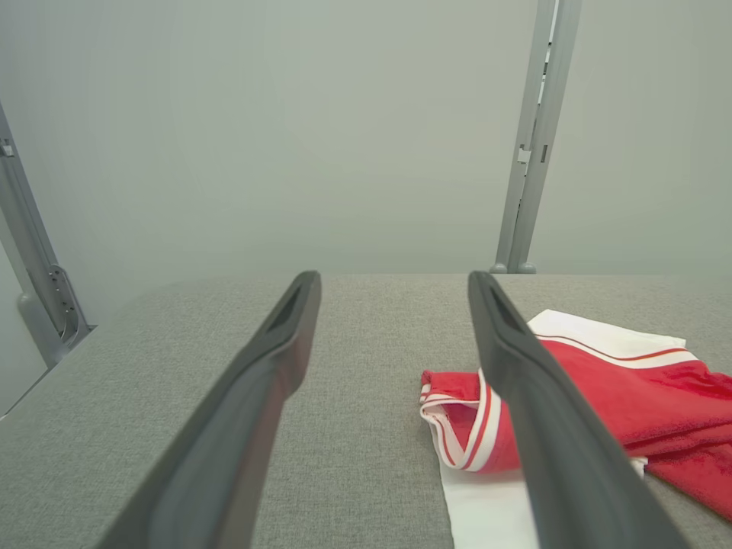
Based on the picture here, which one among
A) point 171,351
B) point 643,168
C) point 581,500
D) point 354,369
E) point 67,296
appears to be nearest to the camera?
point 581,500

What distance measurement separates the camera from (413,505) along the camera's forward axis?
240mm

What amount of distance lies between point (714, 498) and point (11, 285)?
3.224 ft

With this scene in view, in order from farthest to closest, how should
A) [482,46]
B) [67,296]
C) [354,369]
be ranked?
[67,296]
[482,46]
[354,369]

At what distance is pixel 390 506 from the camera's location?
0.789ft

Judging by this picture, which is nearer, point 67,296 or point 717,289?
point 717,289

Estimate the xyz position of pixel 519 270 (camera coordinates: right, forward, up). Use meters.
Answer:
(0.350, 0.835, 0.010)

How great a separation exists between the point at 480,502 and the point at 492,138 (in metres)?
0.638

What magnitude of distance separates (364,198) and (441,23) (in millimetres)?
335

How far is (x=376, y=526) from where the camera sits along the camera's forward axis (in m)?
0.231

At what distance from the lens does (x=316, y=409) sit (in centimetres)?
30.6

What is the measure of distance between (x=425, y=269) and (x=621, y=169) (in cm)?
44.6

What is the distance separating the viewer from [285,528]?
232 millimetres

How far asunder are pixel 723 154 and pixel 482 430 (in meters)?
0.867

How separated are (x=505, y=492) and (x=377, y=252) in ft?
1.985

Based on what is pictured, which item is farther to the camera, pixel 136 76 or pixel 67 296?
pixel 67 296

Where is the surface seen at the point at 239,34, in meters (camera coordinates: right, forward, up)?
(-0.216, 0.615, 0.408)

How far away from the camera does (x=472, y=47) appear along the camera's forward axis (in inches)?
24.56

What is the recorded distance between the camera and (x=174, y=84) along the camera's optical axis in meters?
0.652

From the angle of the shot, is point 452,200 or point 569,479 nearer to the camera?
point 569,479

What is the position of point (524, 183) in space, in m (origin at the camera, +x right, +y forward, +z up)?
(0.325, 0.743, 0.187)

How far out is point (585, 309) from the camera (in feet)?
1.399

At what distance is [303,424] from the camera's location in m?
0.293
